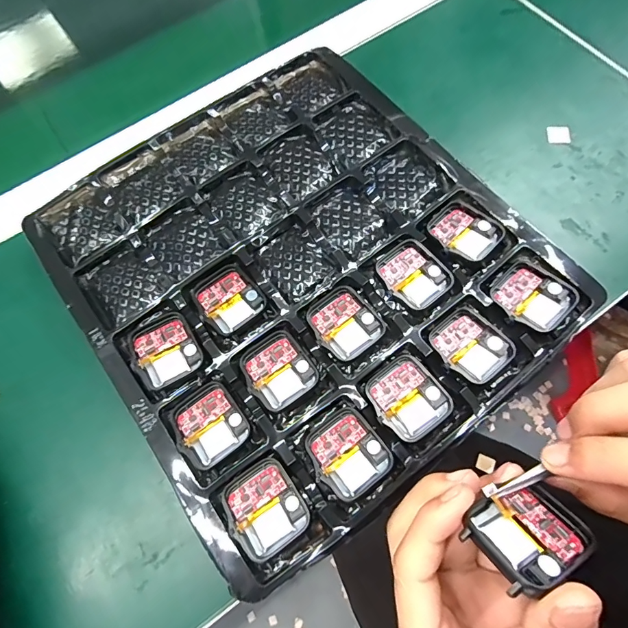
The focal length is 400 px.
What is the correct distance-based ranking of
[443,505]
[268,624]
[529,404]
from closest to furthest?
[443,505] → [268,624] → [529,404]

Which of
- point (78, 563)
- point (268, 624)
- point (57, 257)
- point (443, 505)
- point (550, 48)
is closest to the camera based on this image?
point (443, 505)

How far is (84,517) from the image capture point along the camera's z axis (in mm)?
233

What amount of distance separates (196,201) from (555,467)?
25.4 cm

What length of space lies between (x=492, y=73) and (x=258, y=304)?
28.9 cm

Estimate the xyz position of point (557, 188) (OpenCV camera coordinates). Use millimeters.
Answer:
(182, -94, 296)

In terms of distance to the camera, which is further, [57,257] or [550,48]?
[550,48]

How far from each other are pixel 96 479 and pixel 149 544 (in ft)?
0.168

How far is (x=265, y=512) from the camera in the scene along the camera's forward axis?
209 mm

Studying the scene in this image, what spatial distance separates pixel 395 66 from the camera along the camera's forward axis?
13.44 inches

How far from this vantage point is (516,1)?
367mm

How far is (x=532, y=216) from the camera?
29.5 centimetres

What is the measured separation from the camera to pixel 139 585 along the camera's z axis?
0.221 metres

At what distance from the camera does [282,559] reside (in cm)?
20.7

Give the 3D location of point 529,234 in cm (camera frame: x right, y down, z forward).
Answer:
(13.6, -5.0, 25.0)

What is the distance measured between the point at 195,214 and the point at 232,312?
0.261 ft

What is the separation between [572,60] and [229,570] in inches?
18.01

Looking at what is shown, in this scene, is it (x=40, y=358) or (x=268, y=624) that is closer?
(x=40, y=358)

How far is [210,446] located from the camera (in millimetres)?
223

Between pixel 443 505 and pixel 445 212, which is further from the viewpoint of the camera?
pixel 445 212

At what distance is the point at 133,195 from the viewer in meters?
0.284

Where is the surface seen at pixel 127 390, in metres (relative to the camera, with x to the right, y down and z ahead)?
(-0.110, 0.045, 0.235)

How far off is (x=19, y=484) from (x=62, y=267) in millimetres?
136
